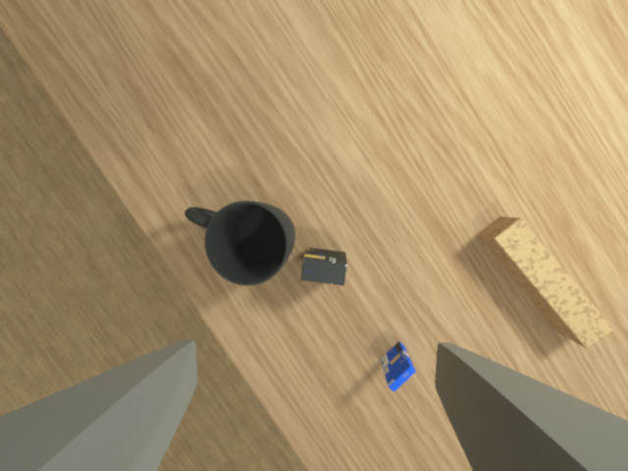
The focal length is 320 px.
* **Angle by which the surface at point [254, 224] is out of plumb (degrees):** 90
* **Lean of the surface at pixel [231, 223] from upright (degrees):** 4
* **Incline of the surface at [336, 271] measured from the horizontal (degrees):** 0
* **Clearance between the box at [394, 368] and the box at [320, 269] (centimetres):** 9.9
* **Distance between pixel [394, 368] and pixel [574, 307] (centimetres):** 17.4
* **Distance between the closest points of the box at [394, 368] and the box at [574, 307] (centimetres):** 13.3
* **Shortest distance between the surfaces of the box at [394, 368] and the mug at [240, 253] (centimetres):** 14.9
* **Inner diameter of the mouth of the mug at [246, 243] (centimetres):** 6.9
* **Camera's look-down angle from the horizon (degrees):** 83
